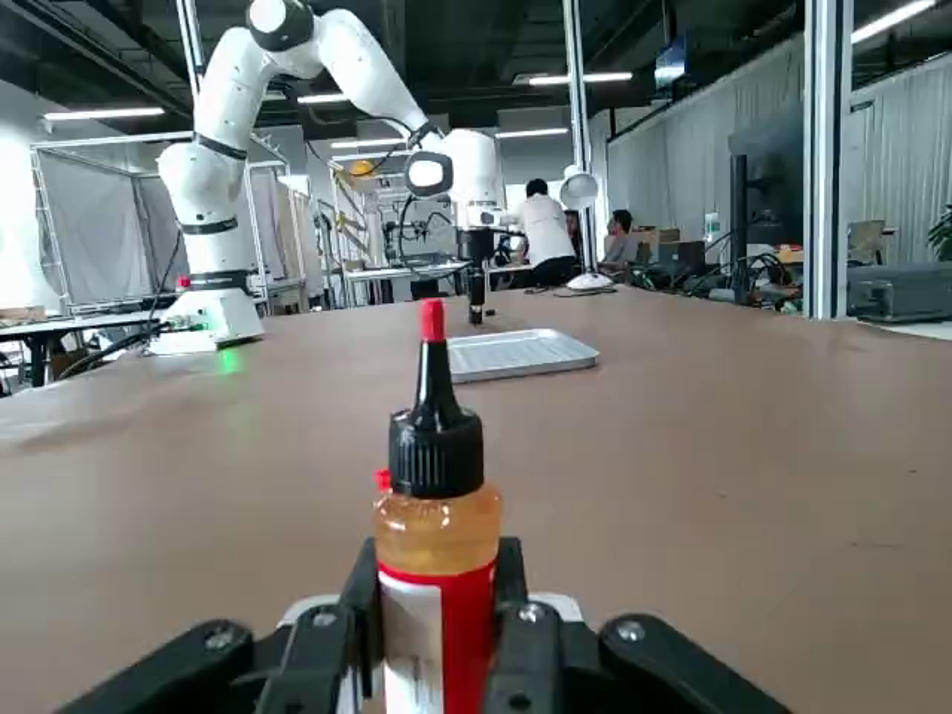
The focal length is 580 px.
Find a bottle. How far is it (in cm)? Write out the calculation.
Pixel: (438, 516)
Opposite edges: (375, 506), (500, 506)
Apparent span = 500 - 375 = 125 px
True span ~ 2.8 cm
Distance = focal length * true span / apparent span = 580 * 2.8 / 125 = 13.0 cm
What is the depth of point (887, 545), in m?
0.256
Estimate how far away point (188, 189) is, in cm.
107.9
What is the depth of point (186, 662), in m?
0.097
